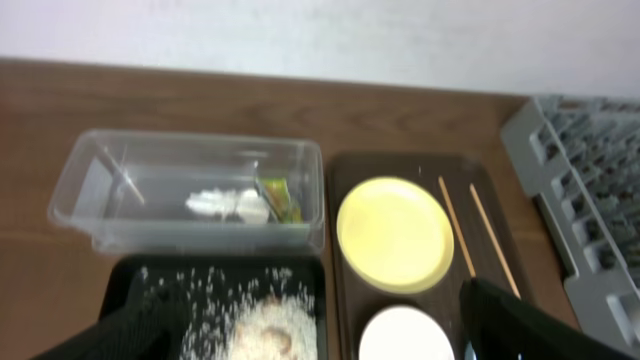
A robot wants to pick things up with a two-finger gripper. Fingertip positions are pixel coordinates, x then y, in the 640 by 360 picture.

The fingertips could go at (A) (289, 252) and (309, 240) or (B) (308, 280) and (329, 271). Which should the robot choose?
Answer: B

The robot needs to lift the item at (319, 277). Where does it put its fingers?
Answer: [[307, 281], [328, 268]]

